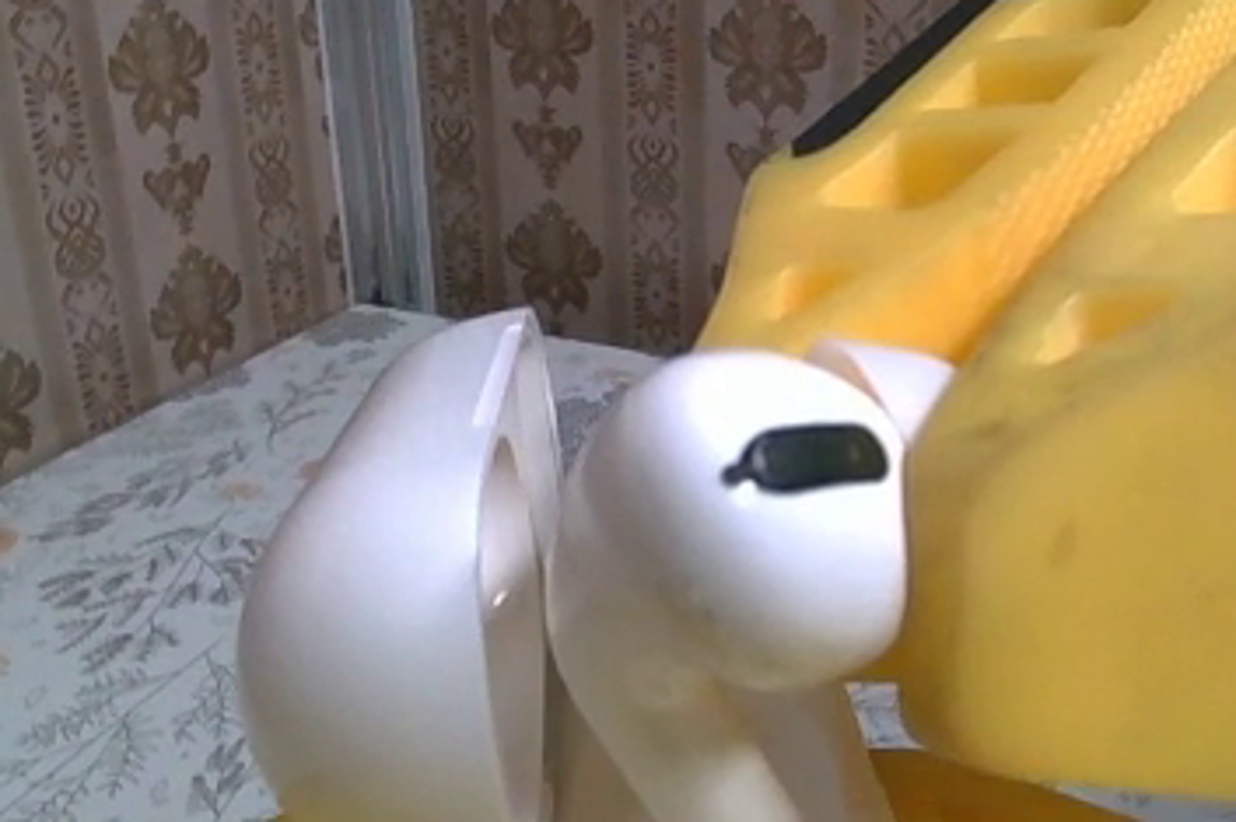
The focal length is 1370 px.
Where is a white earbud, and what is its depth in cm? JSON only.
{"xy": [726, 554], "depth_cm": 5.6}
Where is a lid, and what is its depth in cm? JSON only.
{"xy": [393, 617], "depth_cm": 6.3}
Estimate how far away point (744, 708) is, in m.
0.064
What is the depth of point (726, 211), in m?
0.778
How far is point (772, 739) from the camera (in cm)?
6.6
